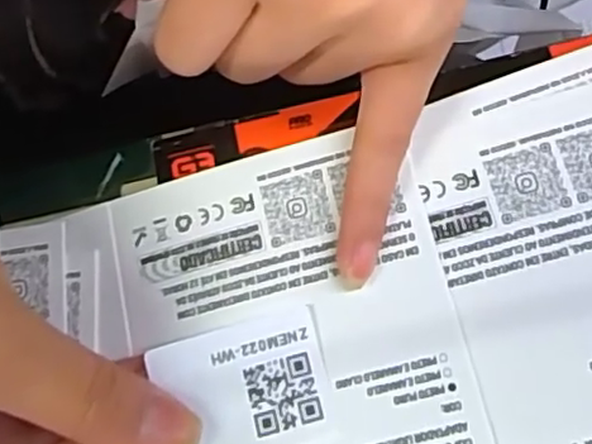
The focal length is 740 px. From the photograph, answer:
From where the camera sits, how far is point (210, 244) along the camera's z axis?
19.2 centimetres

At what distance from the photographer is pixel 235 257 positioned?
0.189 meters

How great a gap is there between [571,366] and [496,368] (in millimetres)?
16

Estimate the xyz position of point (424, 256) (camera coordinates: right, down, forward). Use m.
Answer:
(0.031, 0.008, 0.180)

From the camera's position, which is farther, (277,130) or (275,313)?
(277,130)

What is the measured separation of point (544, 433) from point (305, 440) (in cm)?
5.3

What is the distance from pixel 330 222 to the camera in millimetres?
186

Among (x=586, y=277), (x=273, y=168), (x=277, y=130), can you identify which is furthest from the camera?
(x=277, y=130)

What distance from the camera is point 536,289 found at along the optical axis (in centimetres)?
17.4

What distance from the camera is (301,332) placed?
0.589 feet

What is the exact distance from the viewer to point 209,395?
176 mm

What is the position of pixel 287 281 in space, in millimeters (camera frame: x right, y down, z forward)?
(-2, 14, 185)

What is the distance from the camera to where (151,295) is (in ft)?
0.640

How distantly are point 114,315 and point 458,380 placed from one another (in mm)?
88

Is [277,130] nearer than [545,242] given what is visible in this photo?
No

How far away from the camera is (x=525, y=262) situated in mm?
175

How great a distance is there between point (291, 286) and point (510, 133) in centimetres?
6.7

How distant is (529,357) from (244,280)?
70mm

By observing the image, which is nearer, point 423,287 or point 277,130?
point 423,287

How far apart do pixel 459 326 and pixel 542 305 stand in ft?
0.064

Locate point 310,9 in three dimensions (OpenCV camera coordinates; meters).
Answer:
(0.003, -0.045, 0.151)

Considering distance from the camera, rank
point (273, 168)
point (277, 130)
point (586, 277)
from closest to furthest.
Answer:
point (586, 277), point (273, 168), point (277, 130)

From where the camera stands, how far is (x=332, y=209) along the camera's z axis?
0.187 m
